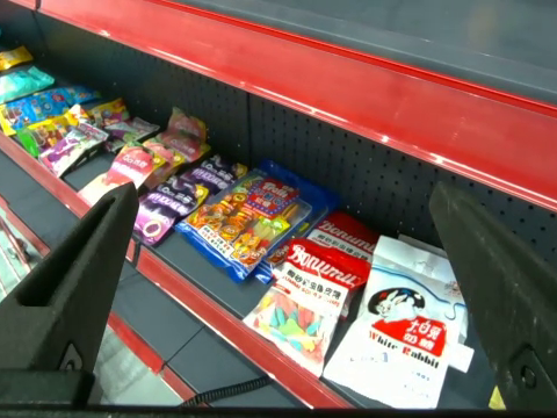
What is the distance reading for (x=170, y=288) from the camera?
0.614 m

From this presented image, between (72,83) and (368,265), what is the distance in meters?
0.992

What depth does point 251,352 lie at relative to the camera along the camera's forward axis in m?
0.541

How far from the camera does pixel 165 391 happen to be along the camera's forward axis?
0.940m

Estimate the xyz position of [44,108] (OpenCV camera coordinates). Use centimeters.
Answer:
(-58.6, -25.1, 92.2)

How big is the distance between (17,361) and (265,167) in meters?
0.691

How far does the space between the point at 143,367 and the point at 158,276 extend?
499 millimetres

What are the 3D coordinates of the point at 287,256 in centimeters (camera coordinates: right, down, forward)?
(1.1, 7.2, 58.2)

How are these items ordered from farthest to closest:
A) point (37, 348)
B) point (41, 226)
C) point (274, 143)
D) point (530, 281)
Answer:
point (41, 226) > point (274, 143) > point (530, 281) > point (37, 348)

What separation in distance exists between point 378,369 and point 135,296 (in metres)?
0.738

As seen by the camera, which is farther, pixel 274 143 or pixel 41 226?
pixel 41 226

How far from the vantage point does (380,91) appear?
0.200m

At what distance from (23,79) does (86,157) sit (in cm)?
44.2

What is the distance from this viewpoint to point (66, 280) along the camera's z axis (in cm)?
8.3

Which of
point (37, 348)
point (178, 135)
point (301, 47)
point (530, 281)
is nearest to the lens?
point (37, 348)

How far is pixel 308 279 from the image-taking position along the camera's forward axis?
54.7cm

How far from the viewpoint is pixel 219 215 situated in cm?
64.9

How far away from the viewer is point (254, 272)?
59.1 centimetres

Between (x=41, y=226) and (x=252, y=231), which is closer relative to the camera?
(x=252, y=231)

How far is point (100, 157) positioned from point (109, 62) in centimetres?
29.8

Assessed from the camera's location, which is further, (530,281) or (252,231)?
(252,231)

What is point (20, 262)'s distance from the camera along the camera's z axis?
1.146 metres

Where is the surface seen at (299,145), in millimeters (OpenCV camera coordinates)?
(36, -114, 705)
